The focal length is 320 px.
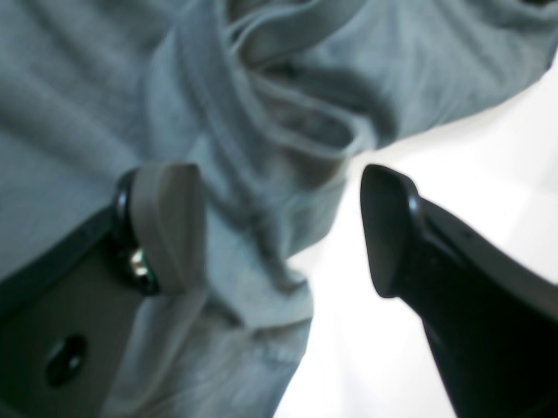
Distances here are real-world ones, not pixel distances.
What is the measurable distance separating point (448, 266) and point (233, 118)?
0.117 meters

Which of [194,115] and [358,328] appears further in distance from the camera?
[358,328]

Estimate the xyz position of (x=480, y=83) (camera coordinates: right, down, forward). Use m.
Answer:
(0.133, -0.083, 0.209)

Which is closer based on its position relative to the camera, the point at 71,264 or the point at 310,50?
the point at 71,264

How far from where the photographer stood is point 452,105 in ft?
0.669

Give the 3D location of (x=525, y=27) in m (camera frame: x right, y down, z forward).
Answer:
(0.170, -0.126, 0.217)

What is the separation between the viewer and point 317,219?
0.597 ft

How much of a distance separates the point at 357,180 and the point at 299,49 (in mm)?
80

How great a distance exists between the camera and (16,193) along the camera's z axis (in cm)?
14.1

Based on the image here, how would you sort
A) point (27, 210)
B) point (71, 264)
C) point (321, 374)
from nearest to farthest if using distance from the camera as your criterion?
point (71, 264)
point (27, 210)
point (321, 374)

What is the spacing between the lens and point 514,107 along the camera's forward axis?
0.232m

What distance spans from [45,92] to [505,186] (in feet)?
0.979

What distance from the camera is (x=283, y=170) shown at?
0.541 feet

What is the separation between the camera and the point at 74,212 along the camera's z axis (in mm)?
147

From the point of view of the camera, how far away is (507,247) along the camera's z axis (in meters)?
0.260

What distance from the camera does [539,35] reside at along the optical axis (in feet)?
0.734

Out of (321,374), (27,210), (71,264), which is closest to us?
(71,264)

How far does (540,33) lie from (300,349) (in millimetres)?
274

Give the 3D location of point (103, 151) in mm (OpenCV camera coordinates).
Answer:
(-82, -27, 149)

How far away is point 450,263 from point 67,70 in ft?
0.545

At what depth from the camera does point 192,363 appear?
6.80 inches

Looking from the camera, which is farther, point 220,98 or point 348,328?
point 348,328

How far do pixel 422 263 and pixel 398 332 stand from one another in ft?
0.598
